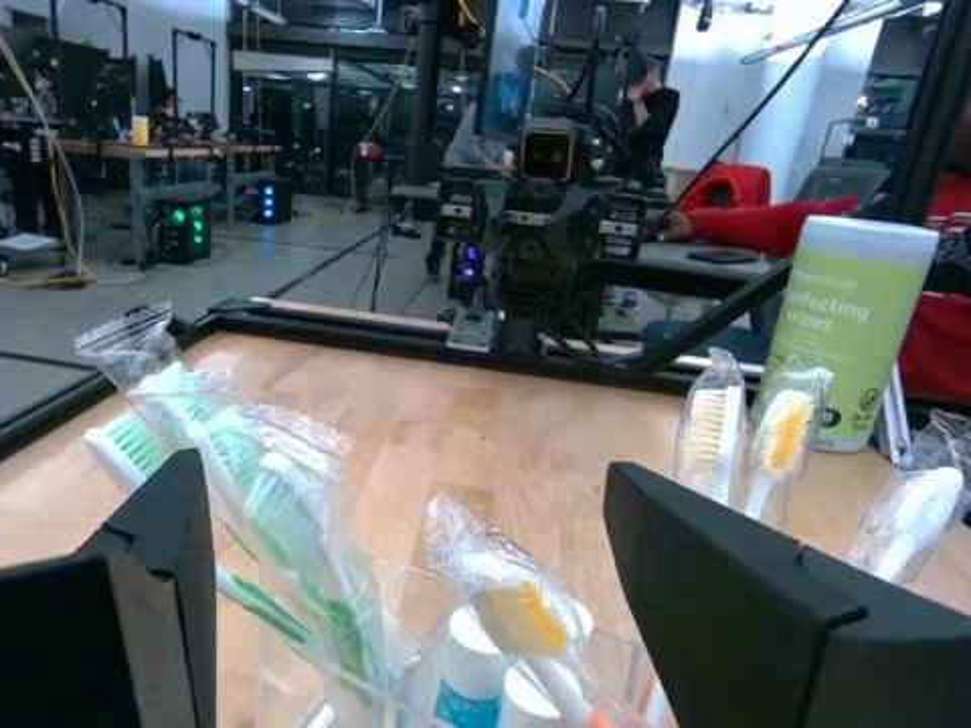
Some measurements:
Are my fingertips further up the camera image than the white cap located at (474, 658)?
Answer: yes
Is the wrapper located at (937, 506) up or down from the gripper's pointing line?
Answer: down
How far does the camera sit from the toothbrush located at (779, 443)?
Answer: 0.228 m
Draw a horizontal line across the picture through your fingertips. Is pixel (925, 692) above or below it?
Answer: below
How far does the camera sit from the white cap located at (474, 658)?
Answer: 0.213 m
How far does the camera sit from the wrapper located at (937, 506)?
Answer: 0.208 m
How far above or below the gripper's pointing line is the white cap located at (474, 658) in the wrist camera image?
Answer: down by 0.106 m
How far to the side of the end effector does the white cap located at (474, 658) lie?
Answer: right by 0.011 m
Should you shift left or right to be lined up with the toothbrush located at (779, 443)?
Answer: right
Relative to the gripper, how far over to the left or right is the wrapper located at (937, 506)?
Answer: right by 0.159 m
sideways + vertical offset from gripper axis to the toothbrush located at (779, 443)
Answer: right by 0.119 m and down by 0.047 m
